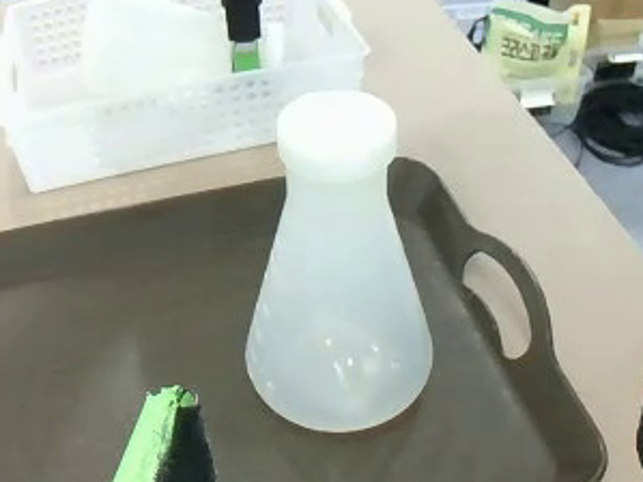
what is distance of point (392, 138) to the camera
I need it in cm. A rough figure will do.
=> around 33cm
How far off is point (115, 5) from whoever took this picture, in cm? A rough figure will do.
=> around 62cm
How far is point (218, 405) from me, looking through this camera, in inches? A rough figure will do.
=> around 17in
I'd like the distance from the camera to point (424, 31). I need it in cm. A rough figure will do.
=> around 76cm
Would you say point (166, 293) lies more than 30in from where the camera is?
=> nope
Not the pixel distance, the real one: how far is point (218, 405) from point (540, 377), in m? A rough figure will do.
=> around 0.18m
